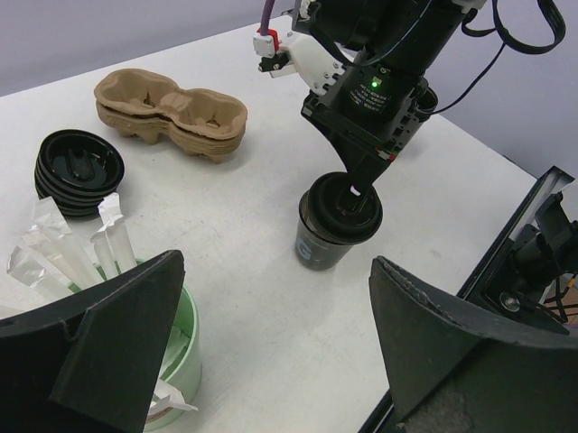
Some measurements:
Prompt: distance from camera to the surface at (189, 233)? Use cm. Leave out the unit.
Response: 47.6

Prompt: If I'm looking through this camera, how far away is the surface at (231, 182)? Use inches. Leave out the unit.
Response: 21.3

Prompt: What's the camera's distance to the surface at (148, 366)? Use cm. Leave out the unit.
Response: 11.4

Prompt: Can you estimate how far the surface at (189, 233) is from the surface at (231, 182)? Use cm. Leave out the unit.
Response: 10.9

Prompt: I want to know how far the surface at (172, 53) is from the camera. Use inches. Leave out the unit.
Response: 27.9

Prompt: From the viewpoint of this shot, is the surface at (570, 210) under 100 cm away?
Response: yes

